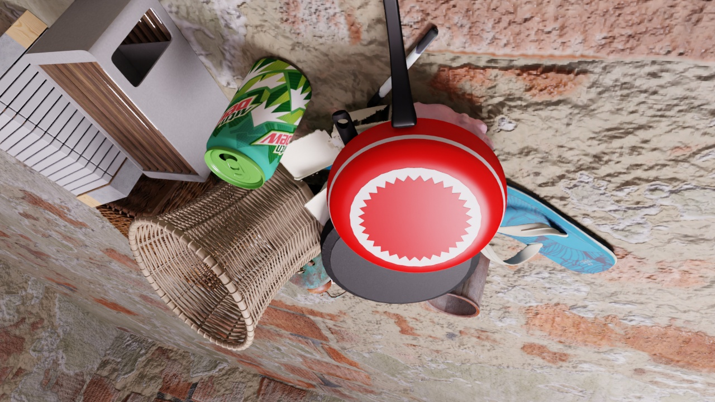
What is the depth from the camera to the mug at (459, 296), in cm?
85.1
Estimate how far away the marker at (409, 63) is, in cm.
56.5
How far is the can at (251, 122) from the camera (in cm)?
61.4
